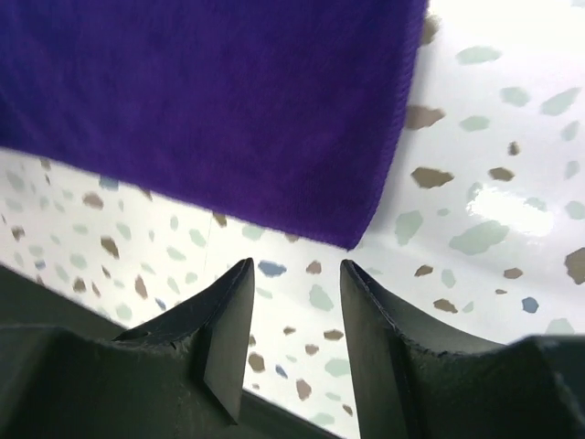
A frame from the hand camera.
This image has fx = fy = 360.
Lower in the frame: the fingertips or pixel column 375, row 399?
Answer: pixel column 375, row 399
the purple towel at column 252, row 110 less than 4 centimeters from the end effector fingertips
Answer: no
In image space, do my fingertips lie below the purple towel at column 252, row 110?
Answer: yes
